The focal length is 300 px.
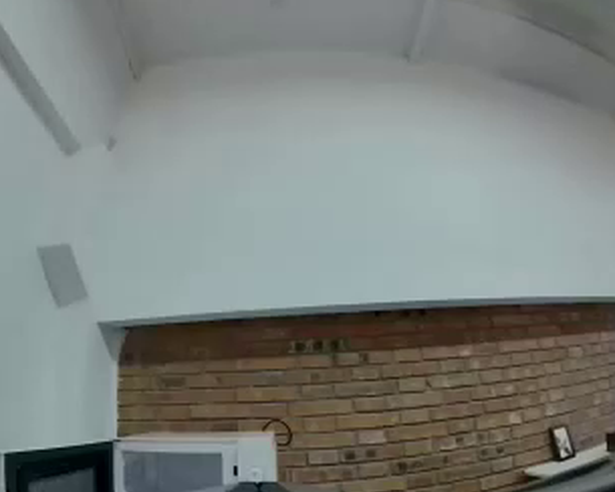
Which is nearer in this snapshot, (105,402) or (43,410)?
(43,410)

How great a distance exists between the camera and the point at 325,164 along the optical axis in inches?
52.47

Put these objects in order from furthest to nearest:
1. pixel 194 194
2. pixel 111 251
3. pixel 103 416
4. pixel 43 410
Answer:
pixel 194 194
pixel 111 251
pixel 103 416
pixel 43 410

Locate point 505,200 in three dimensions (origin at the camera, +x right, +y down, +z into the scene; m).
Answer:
(0.893, -0.240, 1.348)

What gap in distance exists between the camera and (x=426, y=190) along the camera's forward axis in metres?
1.311

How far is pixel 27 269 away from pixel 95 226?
35.5 centimetres

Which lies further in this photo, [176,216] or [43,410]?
[176,216]

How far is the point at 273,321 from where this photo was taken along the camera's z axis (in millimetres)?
1125

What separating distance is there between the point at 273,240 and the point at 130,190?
67.4 cm

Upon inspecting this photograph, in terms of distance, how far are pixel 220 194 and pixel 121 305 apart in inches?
22.73

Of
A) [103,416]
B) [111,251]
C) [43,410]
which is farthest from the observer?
[111,251]

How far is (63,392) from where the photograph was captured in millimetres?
719

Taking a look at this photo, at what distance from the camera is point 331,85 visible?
5.443ft

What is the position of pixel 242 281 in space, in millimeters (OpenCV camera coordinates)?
(-221, 117, 1034)

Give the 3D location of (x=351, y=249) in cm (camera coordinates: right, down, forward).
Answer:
(16.1, 0.9, 113.3)

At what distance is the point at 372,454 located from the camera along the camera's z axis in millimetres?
898

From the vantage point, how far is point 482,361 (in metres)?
1.116

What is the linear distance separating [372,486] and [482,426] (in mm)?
499

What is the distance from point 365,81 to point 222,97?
77.1 centimetres

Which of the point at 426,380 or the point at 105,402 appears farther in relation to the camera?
the point at 426,380

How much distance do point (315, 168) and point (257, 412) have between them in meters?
0.997

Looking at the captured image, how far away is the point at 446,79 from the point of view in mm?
1821

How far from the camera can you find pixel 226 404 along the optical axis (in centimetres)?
94.5
